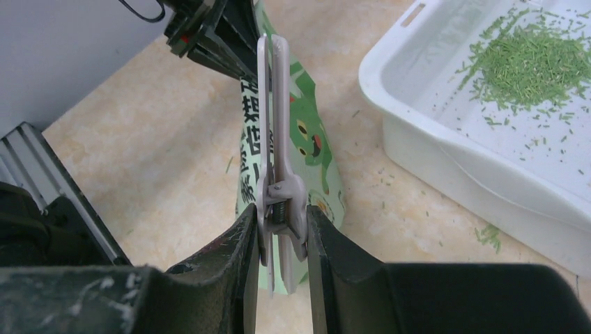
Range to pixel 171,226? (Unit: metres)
0.412 metres.
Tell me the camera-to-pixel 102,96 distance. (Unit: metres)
0.547 metres.
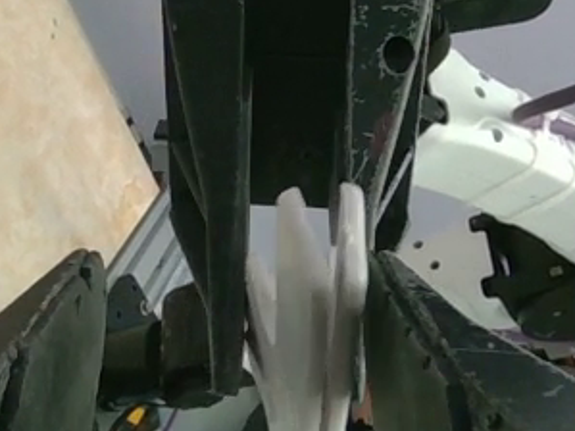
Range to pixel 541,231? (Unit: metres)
0.467 metres.
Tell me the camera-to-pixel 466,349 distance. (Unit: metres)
0.100 metres.
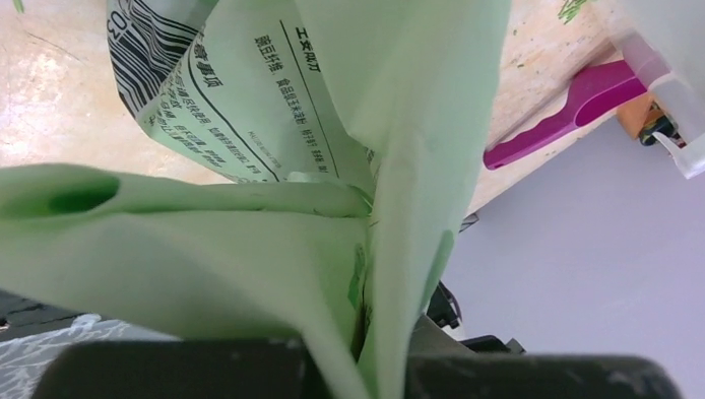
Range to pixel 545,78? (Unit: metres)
0.424 metres.
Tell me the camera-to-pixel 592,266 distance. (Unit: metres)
0.791 metres.
